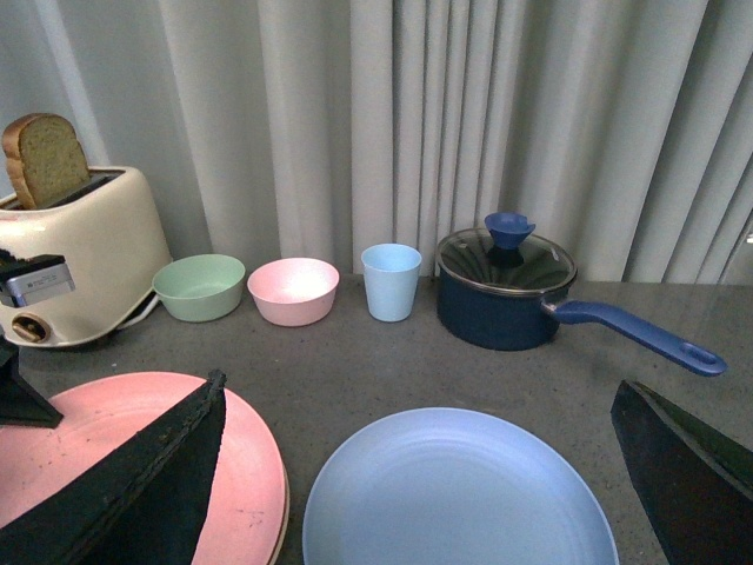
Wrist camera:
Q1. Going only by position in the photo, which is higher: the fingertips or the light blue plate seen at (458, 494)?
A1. The fingertips are higher in the photo.

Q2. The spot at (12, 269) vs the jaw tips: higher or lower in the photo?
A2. In the photo, the spot at (12, 269) appears higher than the jaw tips.

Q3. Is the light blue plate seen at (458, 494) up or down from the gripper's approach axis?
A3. It's down.

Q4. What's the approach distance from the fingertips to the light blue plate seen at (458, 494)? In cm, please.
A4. 17.2 centimeters from the fingertips.

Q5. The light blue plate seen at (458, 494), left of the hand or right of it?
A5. Right, that's it.

